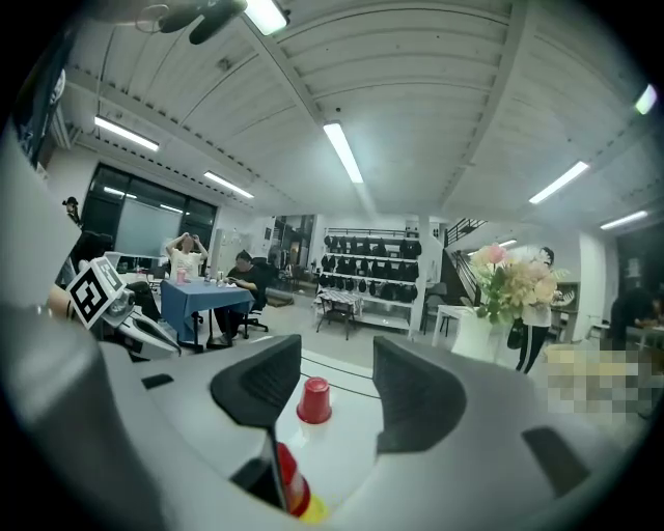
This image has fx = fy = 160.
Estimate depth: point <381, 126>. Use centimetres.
153.9 centimetres

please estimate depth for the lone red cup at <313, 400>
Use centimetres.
22.9 centimetres

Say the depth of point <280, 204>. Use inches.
178.6 inches

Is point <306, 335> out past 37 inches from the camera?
yes

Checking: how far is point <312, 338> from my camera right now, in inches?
89.3 inches

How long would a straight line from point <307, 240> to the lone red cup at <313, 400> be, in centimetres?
463.3 centimetres

